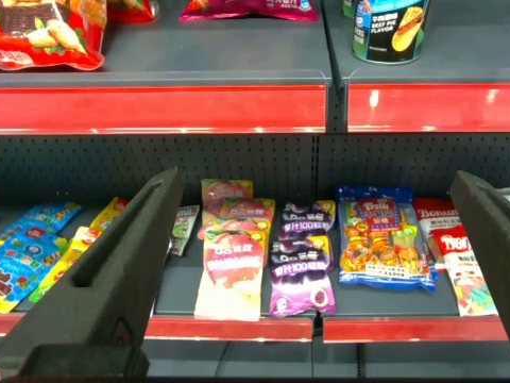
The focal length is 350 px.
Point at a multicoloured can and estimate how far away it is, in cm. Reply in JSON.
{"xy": [389, 36], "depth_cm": 30.5}
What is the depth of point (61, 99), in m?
0.300
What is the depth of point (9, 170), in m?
0.729
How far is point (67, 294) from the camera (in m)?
0.073
